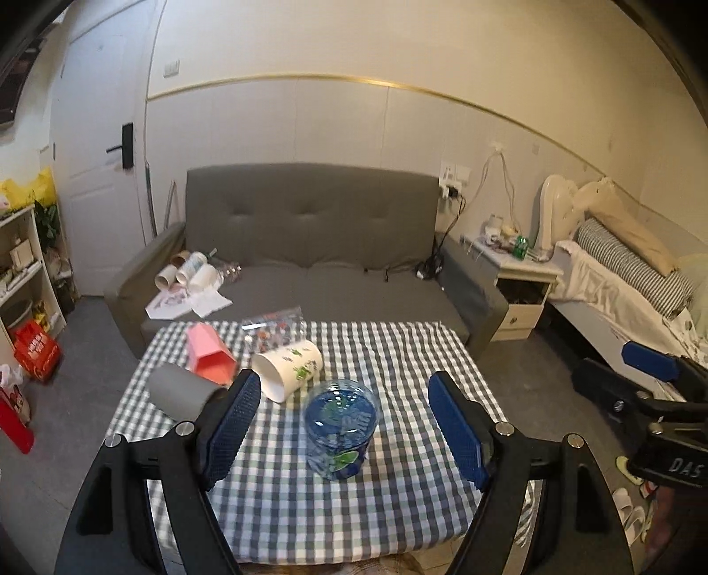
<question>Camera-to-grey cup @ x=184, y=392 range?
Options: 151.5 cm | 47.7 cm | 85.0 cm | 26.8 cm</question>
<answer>26.8 cm</answer>
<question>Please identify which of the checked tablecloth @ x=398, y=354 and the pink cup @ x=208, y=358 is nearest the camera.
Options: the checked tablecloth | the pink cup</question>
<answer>the pink cup</answer>
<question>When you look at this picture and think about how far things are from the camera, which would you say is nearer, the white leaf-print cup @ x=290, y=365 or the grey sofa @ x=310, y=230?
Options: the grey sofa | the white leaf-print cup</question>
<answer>the white leaf-print cup</answer>
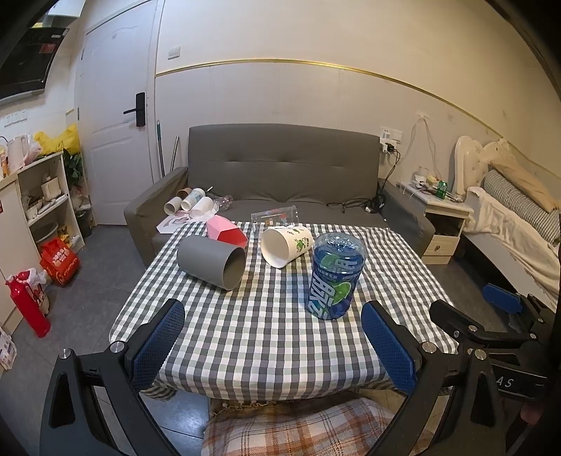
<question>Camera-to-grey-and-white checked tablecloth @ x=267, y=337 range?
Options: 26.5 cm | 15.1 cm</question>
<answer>26.5 cm</answer>
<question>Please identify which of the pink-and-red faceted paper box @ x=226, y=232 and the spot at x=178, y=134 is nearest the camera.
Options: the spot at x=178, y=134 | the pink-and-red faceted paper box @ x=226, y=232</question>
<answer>the pink-and-red faceted paper box @ x=226, y=232</answer>
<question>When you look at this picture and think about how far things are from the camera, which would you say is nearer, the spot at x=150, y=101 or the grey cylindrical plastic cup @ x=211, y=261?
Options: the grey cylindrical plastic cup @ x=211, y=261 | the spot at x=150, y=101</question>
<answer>the grey cylindrical plastic cup @ x=211, y=261</answer>
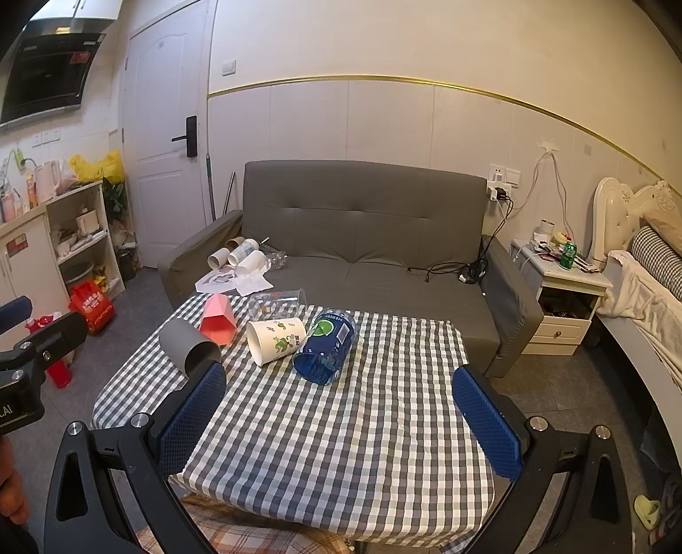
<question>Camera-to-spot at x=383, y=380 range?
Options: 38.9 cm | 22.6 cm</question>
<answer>38.9 cm</answer>
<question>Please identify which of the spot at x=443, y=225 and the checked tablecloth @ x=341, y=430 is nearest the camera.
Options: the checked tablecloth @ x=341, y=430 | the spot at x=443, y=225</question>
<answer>the checked tablecloth @ x=341, y=430</answer>
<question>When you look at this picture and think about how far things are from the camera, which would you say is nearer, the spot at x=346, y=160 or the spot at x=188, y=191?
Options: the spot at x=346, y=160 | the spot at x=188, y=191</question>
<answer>the spot at x=346, y=160</answer>
